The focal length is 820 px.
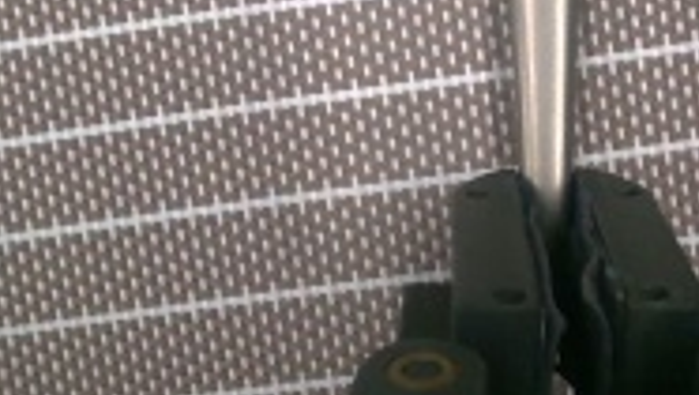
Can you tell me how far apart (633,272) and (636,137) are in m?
0.036

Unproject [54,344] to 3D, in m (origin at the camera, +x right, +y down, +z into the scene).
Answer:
(-0.040, 0.020, 0.119)

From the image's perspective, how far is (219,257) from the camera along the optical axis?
11.4 cm

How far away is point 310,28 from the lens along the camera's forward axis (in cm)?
10.8

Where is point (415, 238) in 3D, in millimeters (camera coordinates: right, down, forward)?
(9, 6, 109)

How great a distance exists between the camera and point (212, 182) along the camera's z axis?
0.113 metres

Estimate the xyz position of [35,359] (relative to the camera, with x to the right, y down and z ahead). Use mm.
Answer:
(-42, 22, 120)

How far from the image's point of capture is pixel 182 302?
0.116 metres

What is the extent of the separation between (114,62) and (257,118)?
0.79 inches

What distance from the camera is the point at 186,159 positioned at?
0.371ft

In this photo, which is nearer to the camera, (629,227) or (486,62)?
(629,227)

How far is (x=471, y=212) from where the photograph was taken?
0.086 metres

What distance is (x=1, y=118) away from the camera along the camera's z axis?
117mm

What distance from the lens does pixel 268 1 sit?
0.357 ft

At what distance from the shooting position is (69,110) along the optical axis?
115mm

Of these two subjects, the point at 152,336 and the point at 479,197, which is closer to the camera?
the point at 479,197

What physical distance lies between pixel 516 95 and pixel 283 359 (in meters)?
0.048

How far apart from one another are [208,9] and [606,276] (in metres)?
0.064

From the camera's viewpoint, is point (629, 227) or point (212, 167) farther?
point (212, 167)

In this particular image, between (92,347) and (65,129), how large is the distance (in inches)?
1.18
